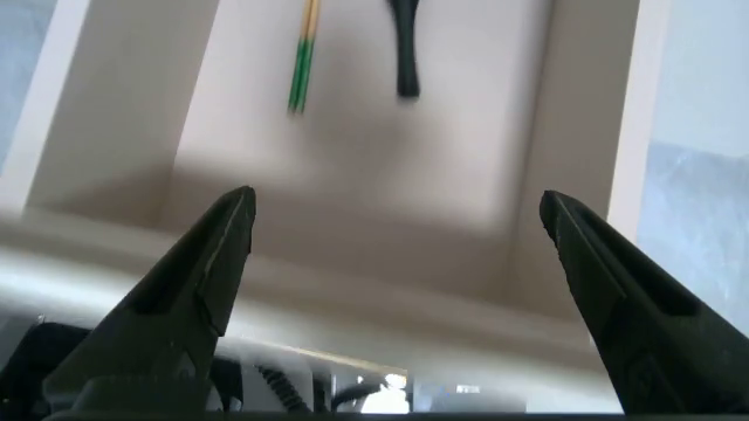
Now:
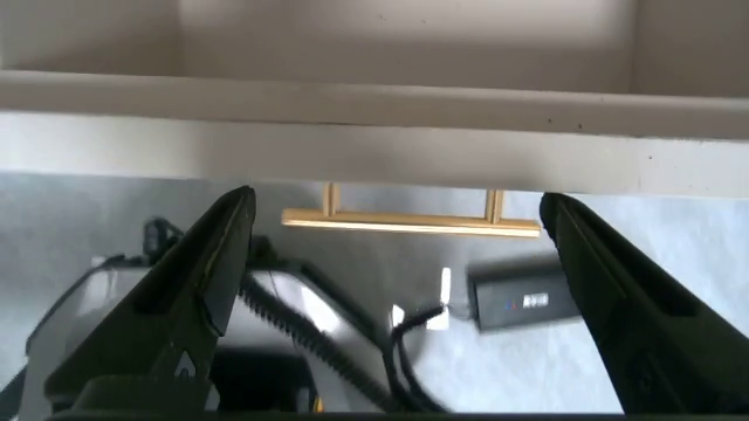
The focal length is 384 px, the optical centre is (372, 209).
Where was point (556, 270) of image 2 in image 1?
hidden
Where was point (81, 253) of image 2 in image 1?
hidden
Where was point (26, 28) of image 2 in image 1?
[74, 89]
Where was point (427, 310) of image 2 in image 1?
[368, 388]
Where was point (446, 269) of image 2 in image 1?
hidden
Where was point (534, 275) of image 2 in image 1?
hidden
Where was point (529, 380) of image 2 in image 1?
out of view
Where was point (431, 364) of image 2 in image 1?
out of view
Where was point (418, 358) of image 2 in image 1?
out of view
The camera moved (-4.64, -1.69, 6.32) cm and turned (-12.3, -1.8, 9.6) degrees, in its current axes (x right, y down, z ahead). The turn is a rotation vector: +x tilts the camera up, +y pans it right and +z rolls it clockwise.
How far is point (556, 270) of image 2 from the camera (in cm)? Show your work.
Same point in image 1: hidden, so can't triangulate
Depth by eye ≈ 71.6 cm
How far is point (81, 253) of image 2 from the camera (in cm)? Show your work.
Same point in image 1: hidden, so can't triangulate
Depth by eye ≈ 72.8 cm
